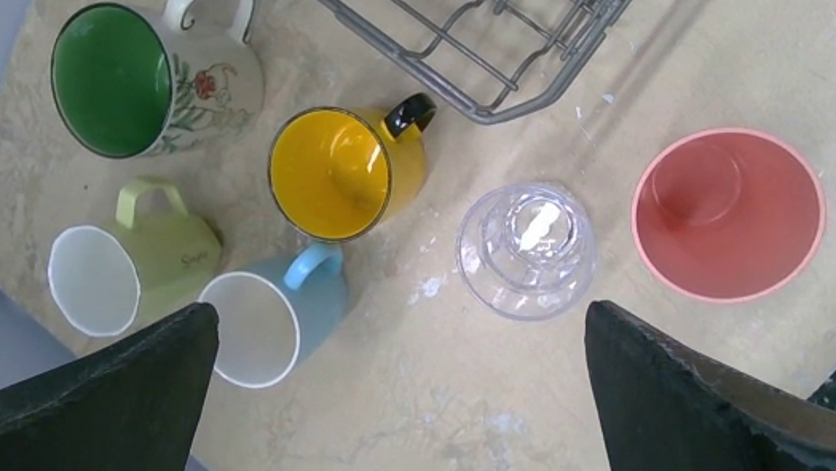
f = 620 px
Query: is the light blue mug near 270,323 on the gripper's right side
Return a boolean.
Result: False
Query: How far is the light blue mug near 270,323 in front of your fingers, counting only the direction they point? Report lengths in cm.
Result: 17
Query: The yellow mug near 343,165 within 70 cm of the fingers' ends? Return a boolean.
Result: True
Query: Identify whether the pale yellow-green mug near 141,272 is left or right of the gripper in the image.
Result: left
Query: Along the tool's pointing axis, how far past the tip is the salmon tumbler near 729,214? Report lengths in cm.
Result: 19
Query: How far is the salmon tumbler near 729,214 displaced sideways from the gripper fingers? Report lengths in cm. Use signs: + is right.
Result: 20
